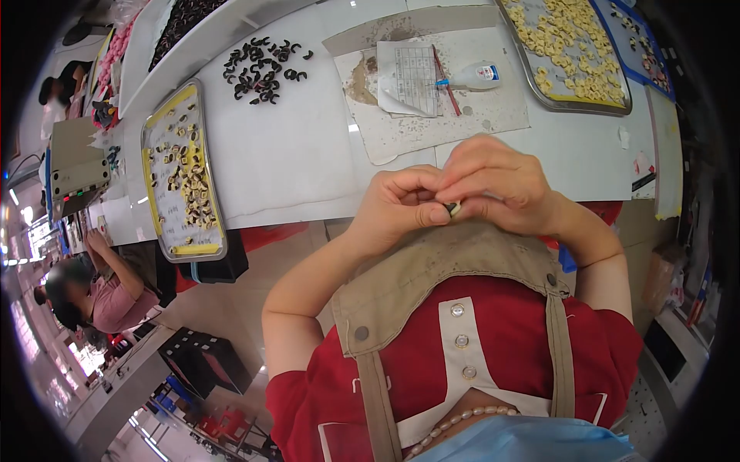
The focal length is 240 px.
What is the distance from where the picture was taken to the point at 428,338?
0.192 m

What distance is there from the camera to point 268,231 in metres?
0.946

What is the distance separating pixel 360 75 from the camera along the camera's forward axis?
0.253 metres

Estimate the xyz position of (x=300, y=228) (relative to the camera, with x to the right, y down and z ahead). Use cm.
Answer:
(-30.5, -2.7, 104.2)

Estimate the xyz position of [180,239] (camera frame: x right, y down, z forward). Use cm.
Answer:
(-41.3, 1.2, 39.9)

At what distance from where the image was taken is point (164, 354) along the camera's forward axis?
1519mm

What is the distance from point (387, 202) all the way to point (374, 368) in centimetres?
14.5

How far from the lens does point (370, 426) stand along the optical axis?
13.4 centimetres

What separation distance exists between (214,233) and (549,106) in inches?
22.76

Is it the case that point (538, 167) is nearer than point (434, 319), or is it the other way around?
point (538, 167)

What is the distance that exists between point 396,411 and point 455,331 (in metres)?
0.089

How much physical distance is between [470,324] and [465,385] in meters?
0.059

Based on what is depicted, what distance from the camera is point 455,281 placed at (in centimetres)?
20.5

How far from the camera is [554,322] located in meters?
0.141

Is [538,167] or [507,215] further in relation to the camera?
[507,215]

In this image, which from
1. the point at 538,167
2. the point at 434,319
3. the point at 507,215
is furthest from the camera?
the point at 434,319

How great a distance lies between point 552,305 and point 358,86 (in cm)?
32.2

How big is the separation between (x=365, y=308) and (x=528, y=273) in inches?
5.82

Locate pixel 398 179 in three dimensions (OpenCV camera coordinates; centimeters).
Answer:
(2.6, -4.8, 20.3)

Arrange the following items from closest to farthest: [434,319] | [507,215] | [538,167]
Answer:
[538,167] → [507,215] → [434,319]

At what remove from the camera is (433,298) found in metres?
0.207

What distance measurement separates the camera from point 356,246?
0.759 feet
